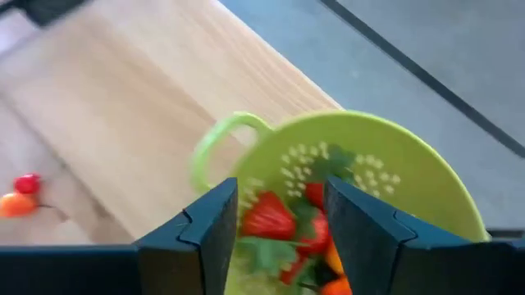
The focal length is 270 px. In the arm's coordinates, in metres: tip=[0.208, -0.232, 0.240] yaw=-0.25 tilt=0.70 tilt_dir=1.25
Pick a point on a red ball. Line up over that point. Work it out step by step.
Red ball: at (26, 184)
Going straight down, the gripper lands at: (271, 208)
Error right in the image ≈ -0.277 m
Error up in the image ≈ 0.041 m
Image right, in the arm's axes = (cos(yaw), sin(yaw)) = (cos(-0.25), sin(-0.25)) = (0.969, -0.247)
Image up, in the arm's axes = (-sin(yaw), cos(yaw)) = (0.247, 0.969)
Move = error right * image right + error up * image up = -0.277 * (0.969, -0.247) + 0.041 * (0.247, 0.969) = (-0.258, 0.108) m
New position = tip + move = (0.208, -0.232) + (-0.258, 0.108) = (-0.050, -0.124) m
Length of the move = sqrt((-0.258)^2 + 0.108^2) = 0.280 m
Lined up before the move (within 0.02 m)? 0.280 >= 0.02, so no
